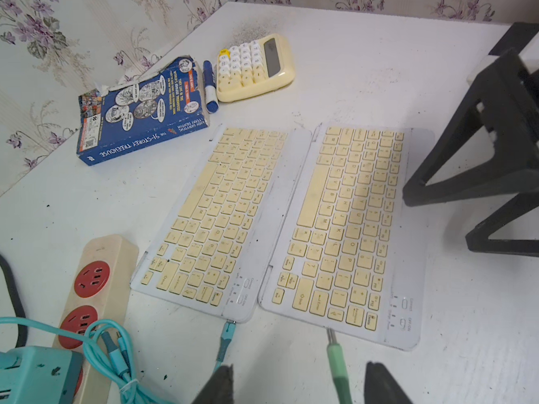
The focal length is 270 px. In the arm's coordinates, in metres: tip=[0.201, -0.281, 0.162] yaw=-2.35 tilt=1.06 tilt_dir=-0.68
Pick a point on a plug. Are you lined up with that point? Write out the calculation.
Plug: at (34, 387)
Going straight down, the gripper lands at: (336, 399)
Offset right in the picture: about -0.209 m
Offset up in the picture: about 0.005 m
Picture right, in the arm's axes = (cos(yaw), sin(yaw)) = (cos(-2.35), sin(-2.35)) = (-0.703, -0.711)
Picture up, in the arm's axes = (-sin(yaw), cos(yaw)) = (0.711, -0.703)
Move = offset right * picture right + offset up * picture up = -0.209 * (-0.703, -0.711) + 0.005 * (0.711, -0.703) = (0.150, 0.145) m
Goal = tip + move = (0.201, -0.281) + (0.150, 0.145) = (0.351, -0.136) m
Length of the move = sqrt(0.150^2 + 0.145^2) = 0.209 m
Lined up (within 0.02 m)? 0.209 >= 0.02, so no
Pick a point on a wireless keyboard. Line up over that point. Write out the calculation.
Wireless keyboard: at (345, 281)
Going straight down, the gripper lands at: (336, 399)
Offset right in the picture: about 0.015 m
Offset up in the picture: about 0.090 m
Picture right, in the arm's axes = (cos(yaw), sin(yaw)) = (cos(-2.35), sin(-2.35)) = (-0.703, -0.711)
Picture up, in the arm's axes = (-sin(yaw), cos(yaw)) = (0.711, -0.703)
Move = offset right * picture right + offset up * picture up = 0.015 * (-0.703, -0.711) + 0.090 * (0.711, -0.703) = (0.053, -0.074) m
Goal = tip + move = (0.201, -0.281) + (0.053, -0.074) = (0.254, -0.355) m
Length of the move = sqrt(0.053^2 + (-0.074)^2) = 0.091 m
Lined up before moving (within 0.02 m)? 0.091 >= 0.02, so no
